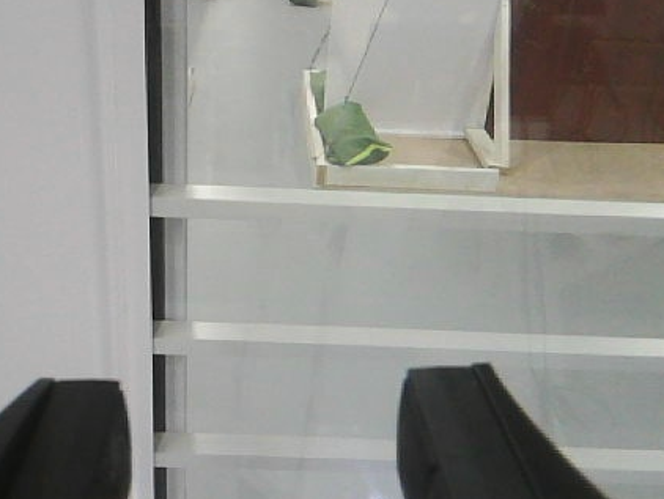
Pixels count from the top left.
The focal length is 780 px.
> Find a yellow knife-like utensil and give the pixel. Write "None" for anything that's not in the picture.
None
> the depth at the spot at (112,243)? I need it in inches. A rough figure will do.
12 inches from the camera.
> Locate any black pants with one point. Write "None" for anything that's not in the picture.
None
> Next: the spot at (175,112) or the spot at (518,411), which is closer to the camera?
It looks like the spot at (518,411) is nearer.
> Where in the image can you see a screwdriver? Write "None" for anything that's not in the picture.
None
